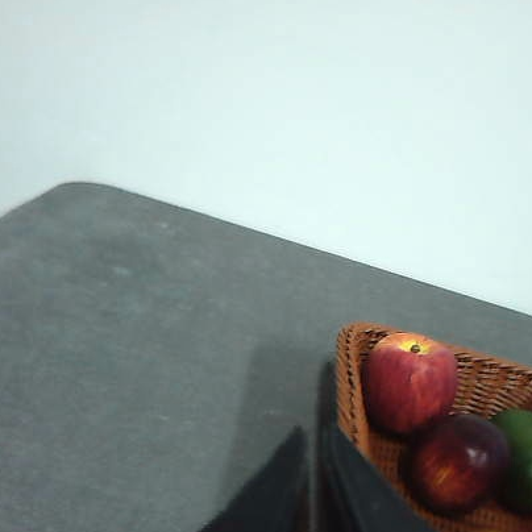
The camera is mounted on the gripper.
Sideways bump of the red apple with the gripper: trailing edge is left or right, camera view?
left
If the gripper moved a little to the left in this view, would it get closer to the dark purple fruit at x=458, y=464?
no
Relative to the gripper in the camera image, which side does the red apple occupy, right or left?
right
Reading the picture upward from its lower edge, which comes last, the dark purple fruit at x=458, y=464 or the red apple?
the red apple
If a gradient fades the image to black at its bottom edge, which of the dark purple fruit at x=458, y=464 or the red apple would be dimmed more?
the dark purple fruit
